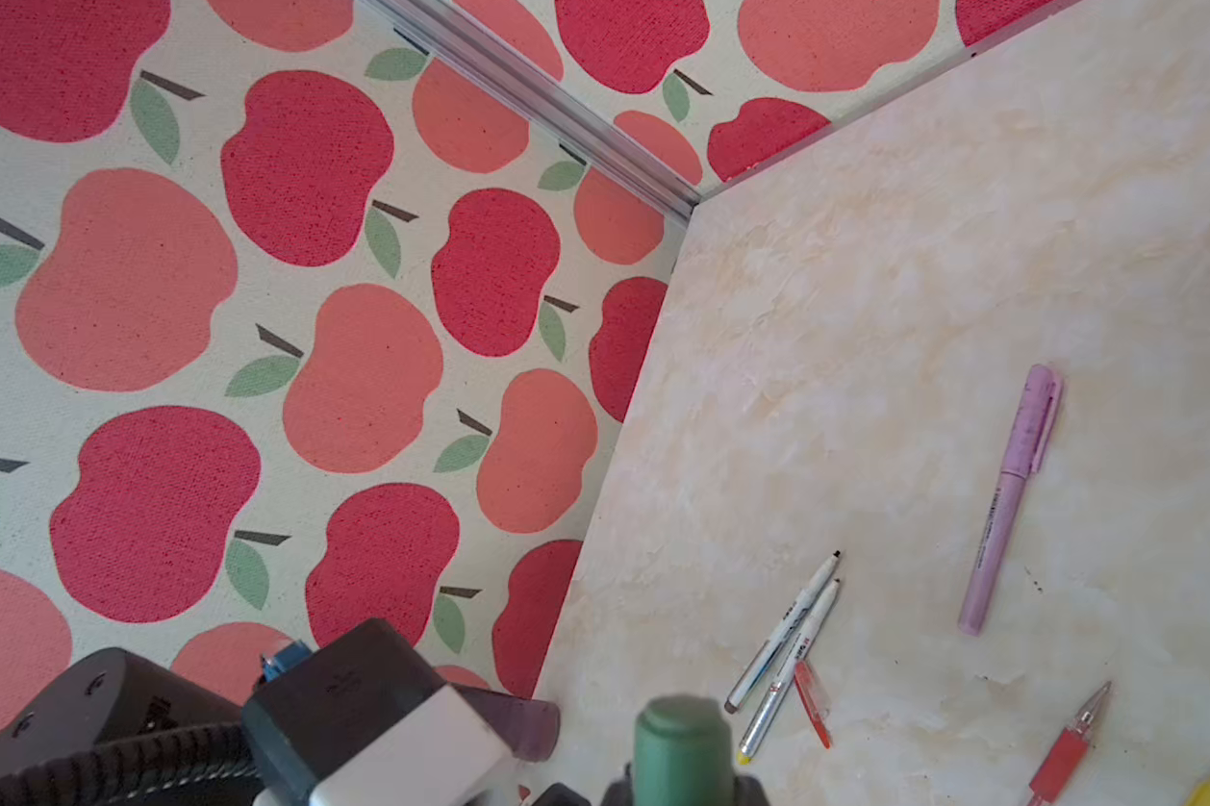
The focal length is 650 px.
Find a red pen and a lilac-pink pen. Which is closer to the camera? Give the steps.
Red pen: pixel (1071, 746), depth ≈ 27.5 cm
Lilac-pink pen: pixel (1039, 402), depth ≈ 33.7 cm
Compare the depths: 27.5 < 33.7
Answer: red pen
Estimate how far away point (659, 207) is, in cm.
86.2
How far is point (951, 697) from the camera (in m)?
0.33
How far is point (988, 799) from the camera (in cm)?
30.0
